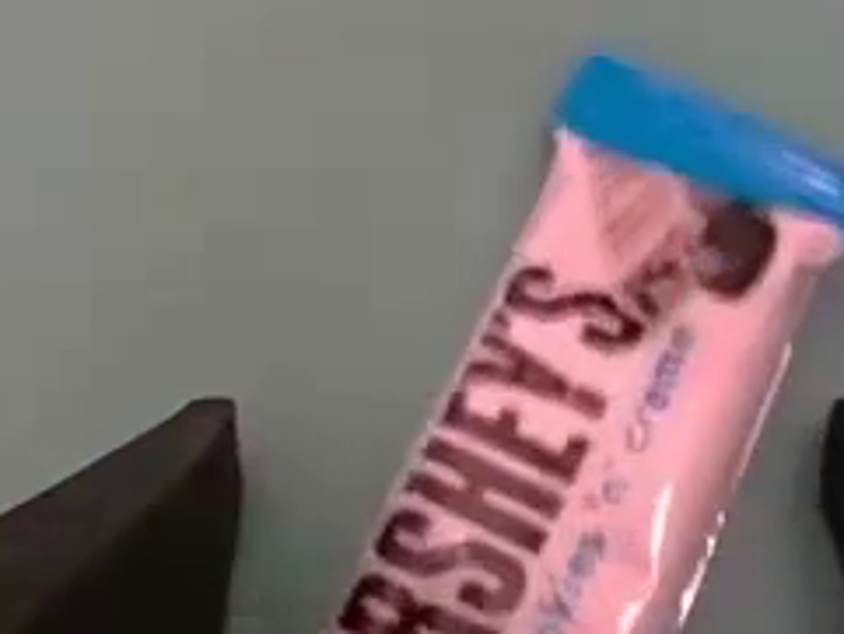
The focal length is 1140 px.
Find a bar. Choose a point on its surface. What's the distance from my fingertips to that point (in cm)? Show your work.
Where the fingertips would meet: pixel (542, 448), depth ≈ 11.0 cm
Bar: pixel (534, 537), depth ≈ 10.1 cm
Ahead = object depth - fingertip depth = 10.1 - 11.0 = -0.9 cm
Right of the fingertips ≈ -0.1 cm
Down from the fingertips ≈ 0.6 cm
Straight-line distance = sqrt(ahead^2 + right^2 + down^2) = sqrt((-0.9)^2 + (-0.1)^2 + 0.6^2) = 1.1 cm
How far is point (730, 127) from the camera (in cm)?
11.0
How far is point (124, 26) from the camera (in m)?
0.13
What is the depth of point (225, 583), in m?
0.10
